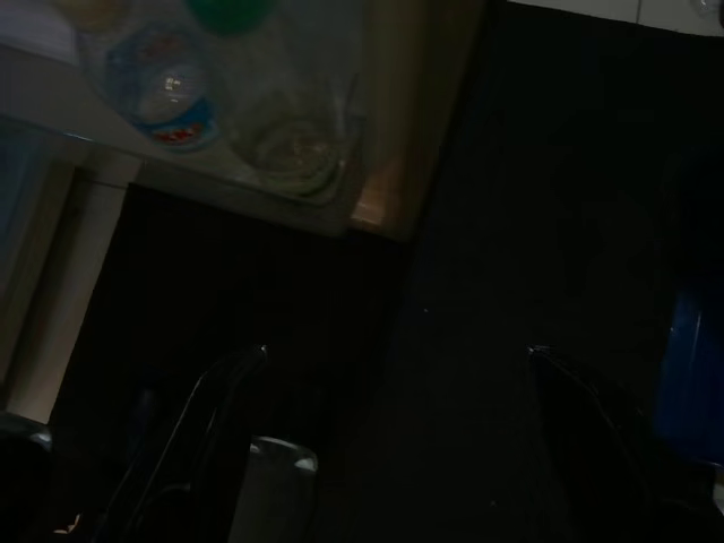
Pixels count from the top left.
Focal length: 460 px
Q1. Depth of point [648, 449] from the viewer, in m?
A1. approx. 0.071 m

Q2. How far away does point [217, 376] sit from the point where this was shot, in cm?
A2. approx. 8.5 cm

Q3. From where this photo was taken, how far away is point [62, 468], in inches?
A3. approx. 13.5 in

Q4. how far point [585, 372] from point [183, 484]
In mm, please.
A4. approx. 74 mm

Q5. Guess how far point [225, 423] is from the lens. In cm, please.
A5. approx. 7.8 cm

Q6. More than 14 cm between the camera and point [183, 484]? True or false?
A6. false

